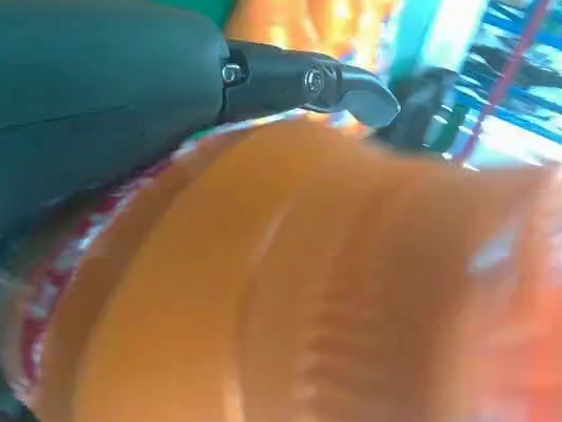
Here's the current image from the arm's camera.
Input: Measured from the camera, is point (349, 54) farther than point (280, 30)?
Output: Yes.
Input: How far does point (317, 45) lie from the point of view of this shot in millimetres? Leave out the unit.
Output: 370
Input: how far away is point (298, 40) from the camera in this shot
Use millimetres. Leave out the unit.
Output: 349
Input: Quick one: depth of point (342, 46) in millimetres? Leave out the unit.
Output: 417
Input: What is the distance between the camera and point (325, 1) in millimetres? Leave out the unit.
Output: 380
Input: Distance from point (317, 45) to point (280, 30) in millimetres? Leave out the unit.
Output: 45
Input: How far from point (325, 1) is point (342, 46) in millimetres? Leave out the unit.
Output: 48
